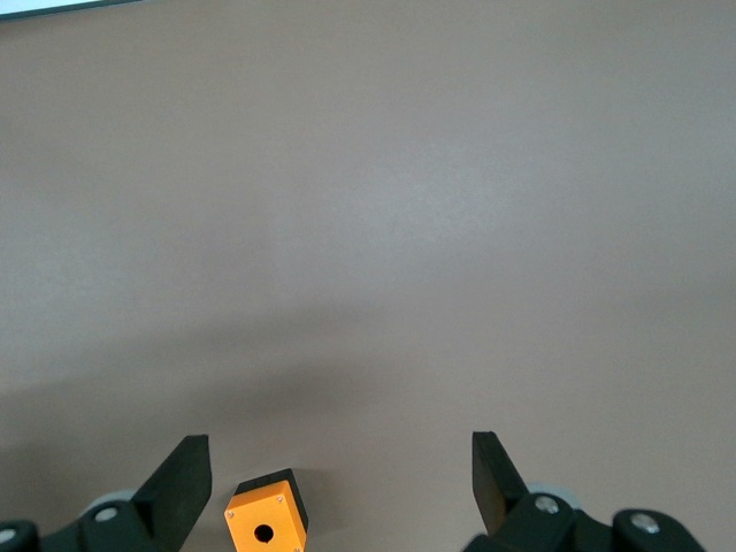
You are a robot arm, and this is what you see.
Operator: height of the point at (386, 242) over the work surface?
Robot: 0.0cm
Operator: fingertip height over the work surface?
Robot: 38.8cm
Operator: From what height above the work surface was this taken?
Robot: 54.7cm
